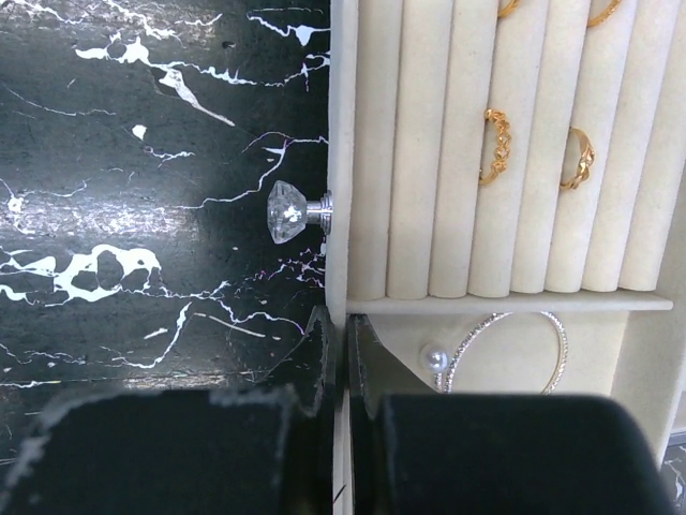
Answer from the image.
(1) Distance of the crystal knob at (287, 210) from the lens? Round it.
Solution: 13 centimetres
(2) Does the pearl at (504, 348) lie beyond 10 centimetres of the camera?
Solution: yes
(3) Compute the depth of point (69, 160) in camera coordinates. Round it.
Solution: 17 centimetres
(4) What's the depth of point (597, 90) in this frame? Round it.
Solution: 14 centimetres
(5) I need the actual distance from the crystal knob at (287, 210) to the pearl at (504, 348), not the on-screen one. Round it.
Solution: 10 centimetres
